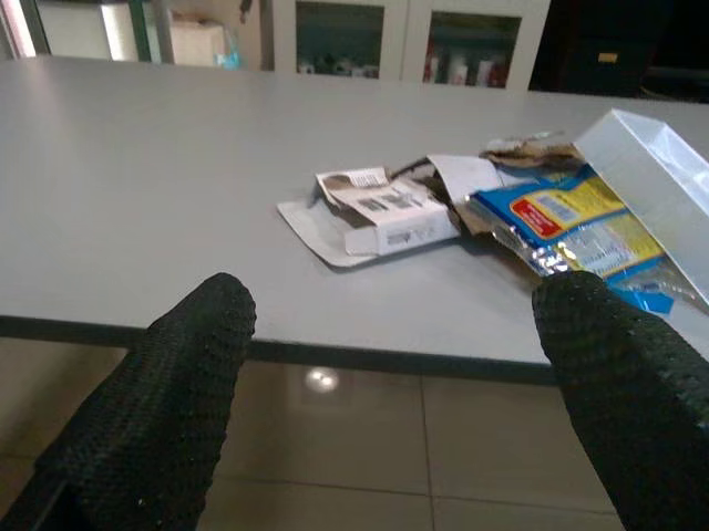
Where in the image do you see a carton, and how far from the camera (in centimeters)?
(382, 209), 30.1 cm
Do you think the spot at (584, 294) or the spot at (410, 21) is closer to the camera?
spot at (584, 294)
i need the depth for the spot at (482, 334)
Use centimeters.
24.0
